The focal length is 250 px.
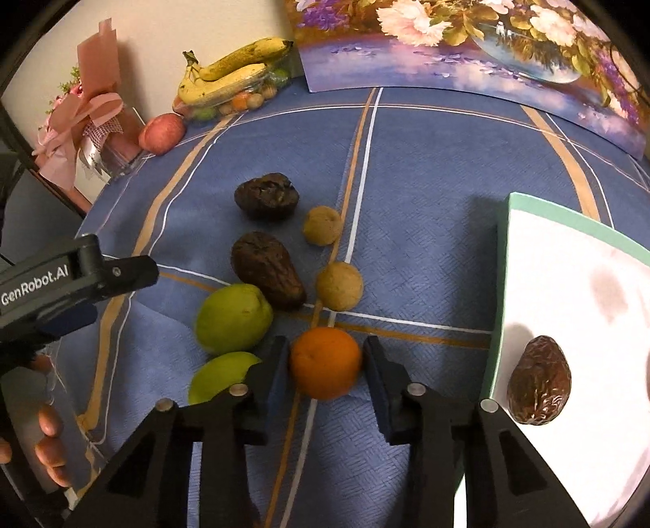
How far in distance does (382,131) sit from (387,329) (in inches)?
6.82

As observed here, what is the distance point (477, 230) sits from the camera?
134 millimetres

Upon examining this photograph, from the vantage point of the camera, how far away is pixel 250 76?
0.818 feet

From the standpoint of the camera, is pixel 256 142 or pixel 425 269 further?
pixel 256 142

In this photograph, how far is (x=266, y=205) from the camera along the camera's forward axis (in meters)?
0.157

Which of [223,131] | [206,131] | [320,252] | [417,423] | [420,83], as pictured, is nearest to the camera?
[417,423]

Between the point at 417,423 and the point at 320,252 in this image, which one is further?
the point at 320,252

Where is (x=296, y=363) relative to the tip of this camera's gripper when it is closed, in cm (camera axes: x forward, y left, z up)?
(-2.3, 1.3, -0.1)

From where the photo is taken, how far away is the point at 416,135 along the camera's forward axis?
18.1 centimetres

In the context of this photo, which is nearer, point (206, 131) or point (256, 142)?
point (256, 142)

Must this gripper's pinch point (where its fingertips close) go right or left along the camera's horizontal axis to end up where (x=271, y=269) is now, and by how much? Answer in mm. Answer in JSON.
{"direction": "left", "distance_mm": 30}

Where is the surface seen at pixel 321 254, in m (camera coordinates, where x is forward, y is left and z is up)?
(0.156, 0.001, 0.015)

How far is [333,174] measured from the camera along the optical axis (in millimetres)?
182

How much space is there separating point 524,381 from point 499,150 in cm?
18.6

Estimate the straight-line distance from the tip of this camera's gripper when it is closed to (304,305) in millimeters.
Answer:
29

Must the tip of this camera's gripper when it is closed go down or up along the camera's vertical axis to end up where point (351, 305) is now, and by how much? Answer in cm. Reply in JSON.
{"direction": "up", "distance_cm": 2.3}

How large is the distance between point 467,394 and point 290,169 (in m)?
0.206

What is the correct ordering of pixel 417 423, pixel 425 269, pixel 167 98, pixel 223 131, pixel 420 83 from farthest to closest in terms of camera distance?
pixel 167 98
pixel 223 131
pixel 420 83
pixel 425 269
pixel 417 423

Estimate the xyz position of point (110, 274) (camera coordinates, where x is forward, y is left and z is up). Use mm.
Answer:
(83, 97, 2)

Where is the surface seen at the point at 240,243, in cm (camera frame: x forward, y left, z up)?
(14.2, 5.0, 2.1)

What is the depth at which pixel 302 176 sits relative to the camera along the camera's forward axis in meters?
0.190

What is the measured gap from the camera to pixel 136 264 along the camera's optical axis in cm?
10.5

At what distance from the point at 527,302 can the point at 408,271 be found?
0.252ft

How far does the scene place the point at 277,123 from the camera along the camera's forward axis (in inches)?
9.68

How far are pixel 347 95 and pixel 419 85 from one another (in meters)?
0.094

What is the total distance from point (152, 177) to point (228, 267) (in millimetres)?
274

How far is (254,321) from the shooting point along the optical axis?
0.406ft
